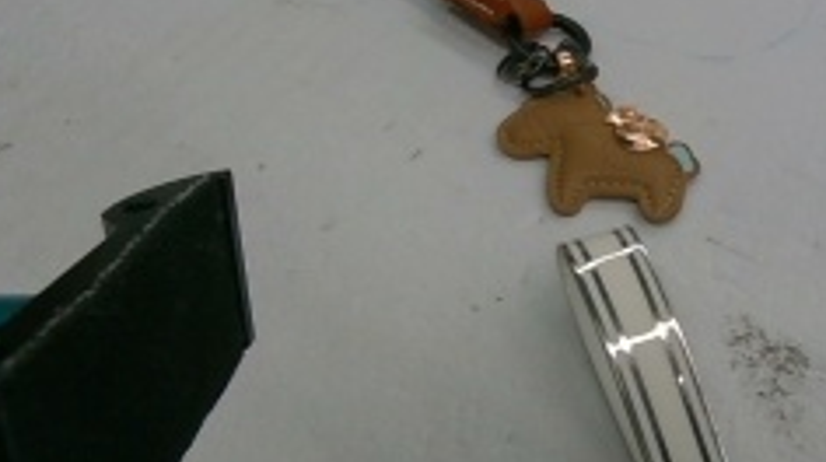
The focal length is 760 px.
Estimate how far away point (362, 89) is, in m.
0.24
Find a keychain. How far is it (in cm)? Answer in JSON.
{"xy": [537, 54], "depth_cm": 23.5}
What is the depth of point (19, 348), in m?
0.06
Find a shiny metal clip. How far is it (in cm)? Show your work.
Location: (649, 386)
Edges: (622, 434), (703, 402)
Apparent span = √((703 − 622)² + (434 − 402)²) = 87 px
Actual span ≈ 1.8 cm
Depth = focal length × actual span / apparent span = 760 × 1.8 / 87 = 15.7 cm
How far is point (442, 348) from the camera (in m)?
0.17
